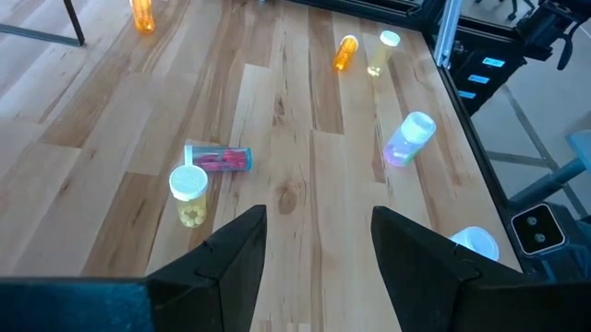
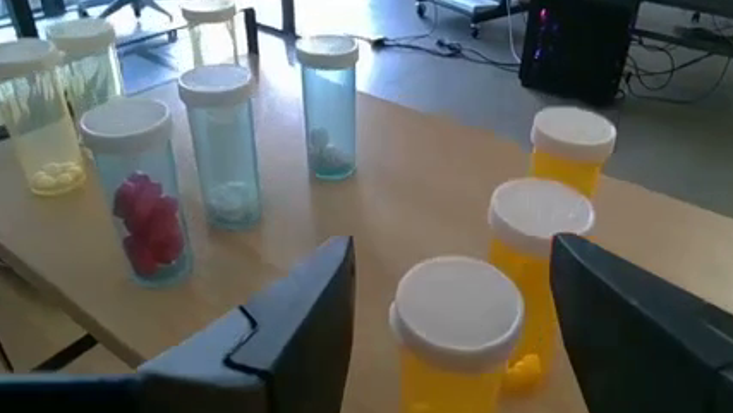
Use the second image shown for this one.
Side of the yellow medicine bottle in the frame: right.
